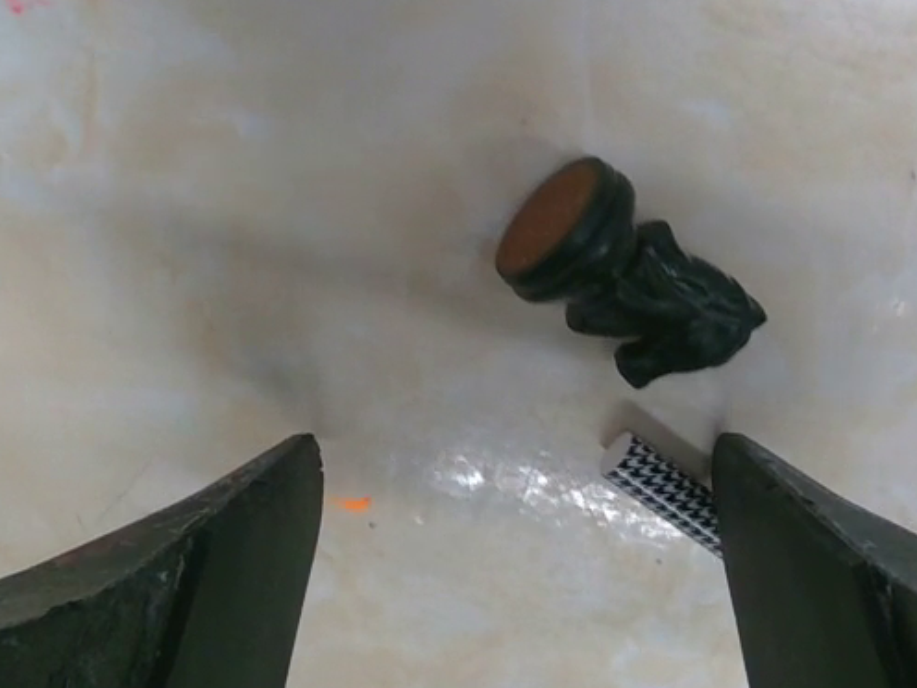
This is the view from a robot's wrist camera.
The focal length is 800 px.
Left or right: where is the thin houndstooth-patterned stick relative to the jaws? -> Right.
